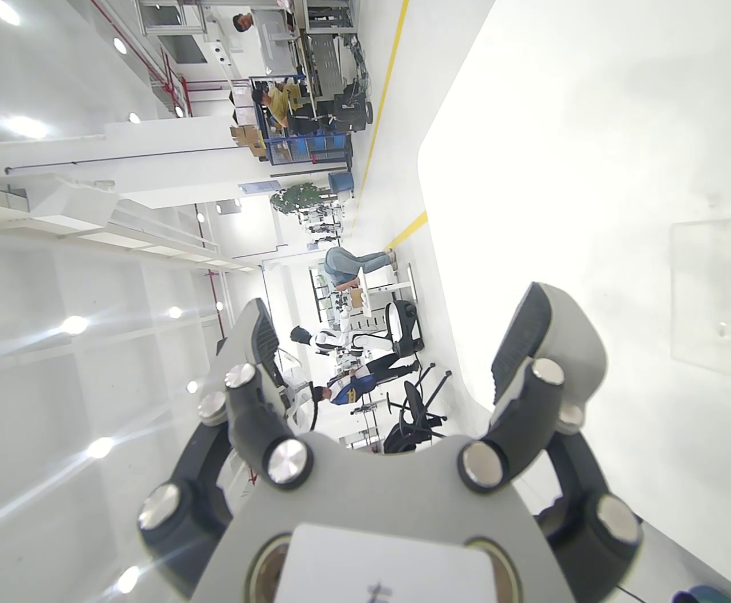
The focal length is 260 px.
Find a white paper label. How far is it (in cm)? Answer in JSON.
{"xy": [331, 564], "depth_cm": 4.4}
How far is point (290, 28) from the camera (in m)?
3.110
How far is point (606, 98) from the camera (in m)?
0.212
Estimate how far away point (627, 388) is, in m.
0.241
